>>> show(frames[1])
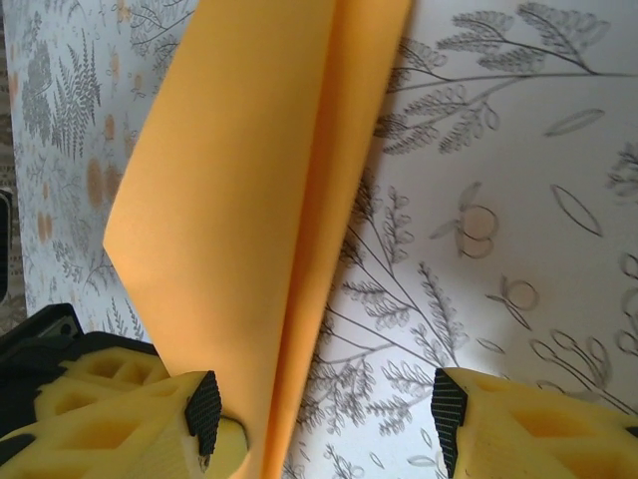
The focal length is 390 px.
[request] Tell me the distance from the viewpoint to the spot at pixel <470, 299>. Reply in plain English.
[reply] The range from the camera to the spot at pixel <470, 299> is 4.0 in.
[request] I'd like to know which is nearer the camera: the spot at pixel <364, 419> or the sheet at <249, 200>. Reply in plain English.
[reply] Checking the spot at pixel <364, 419> against the sheet at <249, 200>, the one with less depth is the sheet at <249, 200>.
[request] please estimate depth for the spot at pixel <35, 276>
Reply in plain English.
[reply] The distance between the lens and the spot at pixel <35, 276> is 20.1 in.
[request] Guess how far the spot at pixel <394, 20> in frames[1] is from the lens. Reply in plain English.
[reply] Measured from the camera, the spot at pixel <394, 20> in frames[1] is 4.2 in away.
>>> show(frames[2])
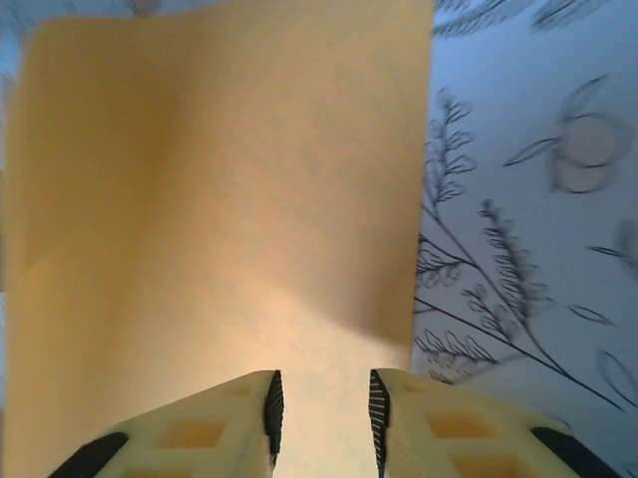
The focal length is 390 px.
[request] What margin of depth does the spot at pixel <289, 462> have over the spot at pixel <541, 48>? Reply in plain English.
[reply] Measured from the camera, the spot at pixel <289, 462> sits behind the spot at pixel <541, 48> by 2.8 in.
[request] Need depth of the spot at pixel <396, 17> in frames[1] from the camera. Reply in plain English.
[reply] The spot at pixel <396, 17> in frames[1] lies at roughly 4.2 in from the camera.
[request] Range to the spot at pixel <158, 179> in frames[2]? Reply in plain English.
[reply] The spot at pixel <158, 179> in frames[2] appears at a camera distance of 5.7 in.
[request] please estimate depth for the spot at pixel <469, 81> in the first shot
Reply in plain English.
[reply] The spot at pixel <469, 81> in the first shot sits 3.9 in from the camera.
